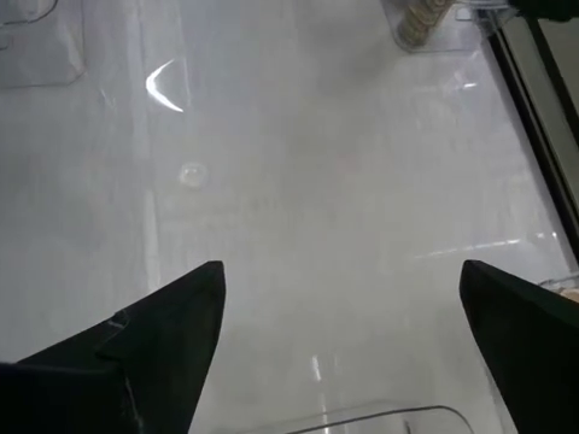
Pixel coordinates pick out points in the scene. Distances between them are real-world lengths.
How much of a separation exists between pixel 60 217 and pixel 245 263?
0.199m

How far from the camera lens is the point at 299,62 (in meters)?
0.528

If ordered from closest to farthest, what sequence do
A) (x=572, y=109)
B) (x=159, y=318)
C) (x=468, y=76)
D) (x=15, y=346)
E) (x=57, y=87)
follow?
(x=159, y=318)
(x=15, y=346)
(x=57, y=87)
(x=468, y=76)
(x=572, y=109)

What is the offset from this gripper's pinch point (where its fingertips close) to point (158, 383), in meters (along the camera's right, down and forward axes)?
(-0.040, 0.011, -0.038)

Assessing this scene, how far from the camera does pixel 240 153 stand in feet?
1.563

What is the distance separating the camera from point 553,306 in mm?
74

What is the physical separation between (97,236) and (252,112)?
0.750ft

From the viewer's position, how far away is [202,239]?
44.1cm

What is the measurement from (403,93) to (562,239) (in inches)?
11.48

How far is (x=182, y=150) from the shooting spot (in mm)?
468

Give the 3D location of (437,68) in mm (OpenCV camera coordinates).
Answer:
(215, -217, 557)

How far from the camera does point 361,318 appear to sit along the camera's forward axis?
43.7cm

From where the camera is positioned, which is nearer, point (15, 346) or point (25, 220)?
point (15, 346)

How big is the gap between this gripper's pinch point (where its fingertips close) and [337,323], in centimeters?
34.1

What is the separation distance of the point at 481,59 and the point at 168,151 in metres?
0.473

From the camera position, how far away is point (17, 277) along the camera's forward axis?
40.6cm

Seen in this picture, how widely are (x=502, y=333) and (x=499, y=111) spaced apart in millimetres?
560

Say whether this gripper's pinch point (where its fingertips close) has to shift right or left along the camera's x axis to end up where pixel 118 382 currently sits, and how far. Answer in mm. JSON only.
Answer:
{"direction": "left", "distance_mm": 42}

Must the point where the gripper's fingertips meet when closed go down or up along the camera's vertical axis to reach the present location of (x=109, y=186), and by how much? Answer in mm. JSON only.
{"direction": "up", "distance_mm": 52}

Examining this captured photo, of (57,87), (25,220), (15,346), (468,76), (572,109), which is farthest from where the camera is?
(572,109)

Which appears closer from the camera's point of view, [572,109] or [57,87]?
[57,87]

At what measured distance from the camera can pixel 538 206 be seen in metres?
0.512

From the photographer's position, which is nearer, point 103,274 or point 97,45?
point 103,274

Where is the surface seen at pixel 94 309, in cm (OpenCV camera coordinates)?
(-19.5, 9.3, 40.7)

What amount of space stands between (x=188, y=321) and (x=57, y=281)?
39.3 cm

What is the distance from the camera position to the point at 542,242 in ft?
1.625

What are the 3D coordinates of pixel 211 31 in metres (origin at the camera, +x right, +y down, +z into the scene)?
(-0.102, -0.244, 0.523)
